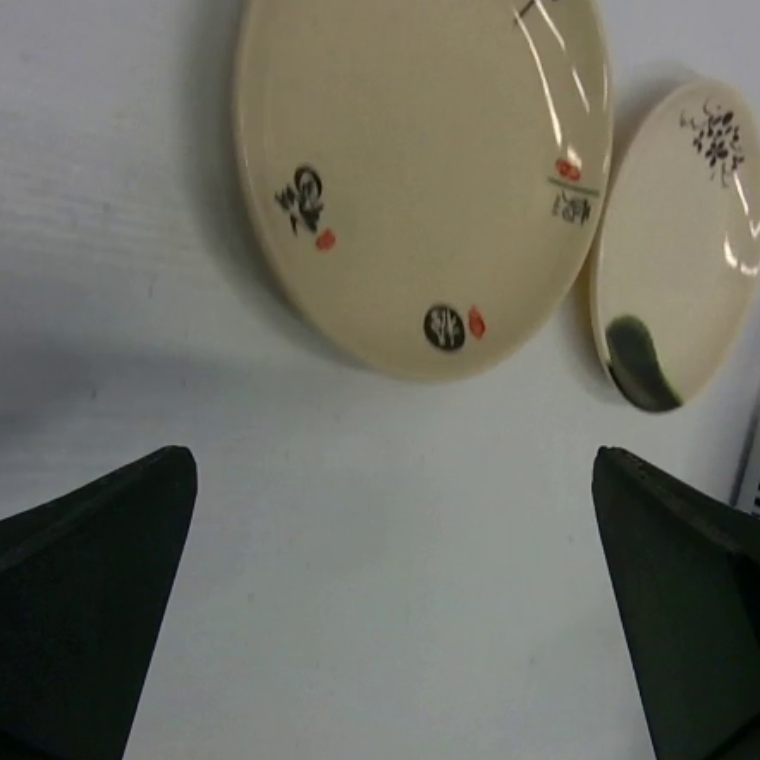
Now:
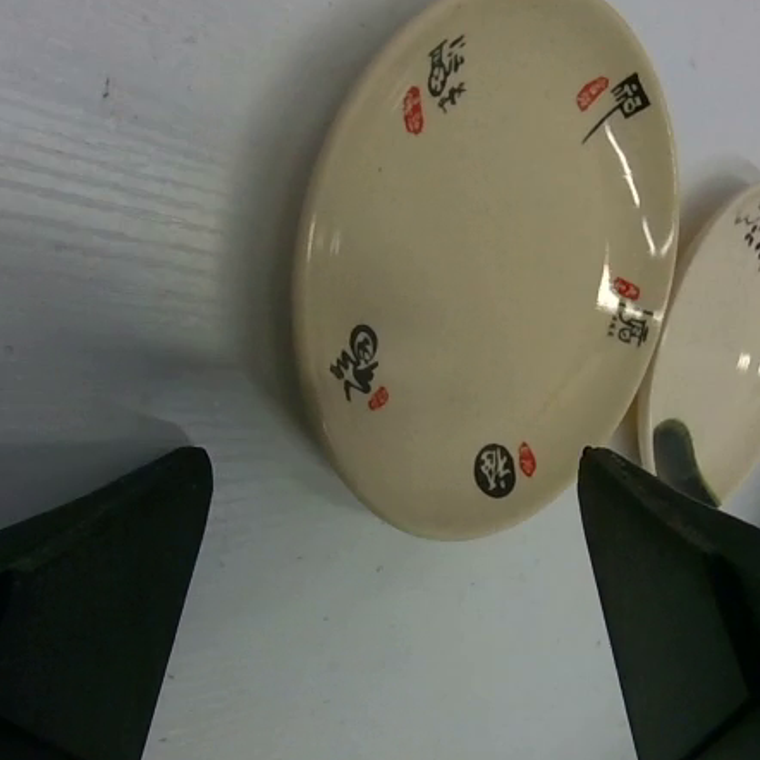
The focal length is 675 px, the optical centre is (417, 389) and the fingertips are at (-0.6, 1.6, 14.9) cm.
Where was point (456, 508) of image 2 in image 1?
[407, 355]
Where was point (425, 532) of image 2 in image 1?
[378, 369]
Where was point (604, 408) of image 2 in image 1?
[550, 281]
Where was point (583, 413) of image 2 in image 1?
[530, 286]
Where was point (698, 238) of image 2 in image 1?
[638, 128]
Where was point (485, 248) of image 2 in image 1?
[422, 111]
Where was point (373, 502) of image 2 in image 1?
[326, 334]
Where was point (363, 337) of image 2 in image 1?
[307, 179]
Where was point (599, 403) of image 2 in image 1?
[545, 277]
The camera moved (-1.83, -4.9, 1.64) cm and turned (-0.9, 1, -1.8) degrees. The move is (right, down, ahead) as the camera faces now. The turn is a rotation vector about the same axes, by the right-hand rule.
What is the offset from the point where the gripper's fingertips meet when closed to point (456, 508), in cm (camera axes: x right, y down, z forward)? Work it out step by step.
Match in image 1: (407, 355)
Lens distortion: small
Corrected for the turn = (407, 355) rotated by (0.9, -1, 1.8) degrees = (396, 344)
Shift in y = 344 - 508 = -164 px
Pixels from centre = 344 - 389 = -45 px
Depth = (focal length * move down - pixels from centre * move ahead) / shift = (675 * (-4.9) - (-45) * 1.64) / (-164) = (-3307.5 - (-73.8)) / (-164) = -3233.7 / (-164) = 19.7 cm
Right of the camera = (x - centre x) * depth / focal length = (456 - 417) * 19.7 / 675 = 1.1 cm
Down from the camera = (y - centre y) * depth / focal length = (508 - 389) * 19.7 / 675 = 3.5 cm
From the fingertips = (right, down, depth) - fingertips = (1.1, 3.5, 19.7) - (-0.6, 1.6, 14.9) = (1.7, 1.9, 4.8) cm
Between the fingers? no
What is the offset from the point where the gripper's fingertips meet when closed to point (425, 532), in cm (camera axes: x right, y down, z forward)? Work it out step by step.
Match in image 1: (378, 369)
Lens distortion: small
Corrected for the turn = (378, 369) rotated by (0.9, -1, 1.8) degrees = (367, 357)
Shift in y = 357 - 532 = -175 px
Pixels from centre = 357 - 389 = -32 px
Depth = (focal length * move down - pixels from centre * move ahead) / shift = (675 * (-4.9) - (-32) * 1.64) / (-175) = (-3307.5 - (-52.48)) / (-175) = -3255.02 / (-175) = 18.6 cm
Right of the camera = (x - centre x) * depth / focal length = (425 - 417) * 18.6 / 675 = 0.2 cm
Down from the camera = (y - centre y) * depth / focal length = (532 - 389) * 18.6 / 675 = 3.9 cm
From the fingertips = (right, down, depth) - fingertips = (0.2, 3.9, 18.6) - (-0.6, 1.6, 14.9) = (0.8, 2.3, 3.7) cm
Between the fingers? no
